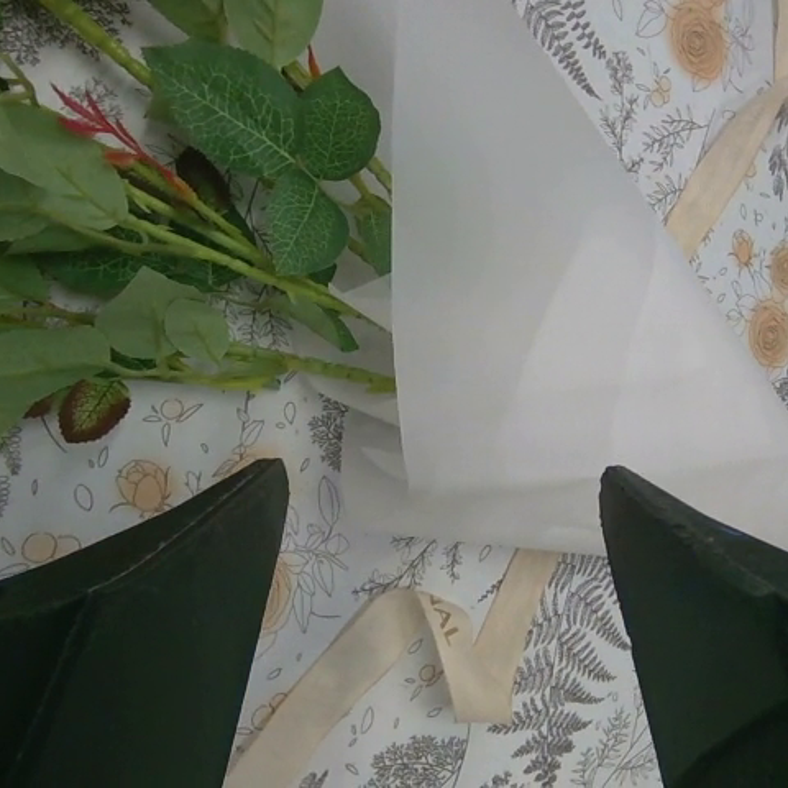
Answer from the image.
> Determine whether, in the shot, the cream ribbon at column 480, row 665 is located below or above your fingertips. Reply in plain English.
In the shot, the cream ribbon at column 480, row 665 is below the fingertips.
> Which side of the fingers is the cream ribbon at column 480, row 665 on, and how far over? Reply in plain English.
The sideways correction needed to align the end effector with the cream ribbon at column 480, row 665 is 16 mm right.
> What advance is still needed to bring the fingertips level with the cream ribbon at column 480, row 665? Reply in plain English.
Moving straight along its axis, the tool tip reaches the level of the cream ribbon at column 480, row 665 after 11 mm.
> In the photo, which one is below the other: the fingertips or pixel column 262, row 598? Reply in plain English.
In the photo, pixel column 262, row 598 is below the fingertips.
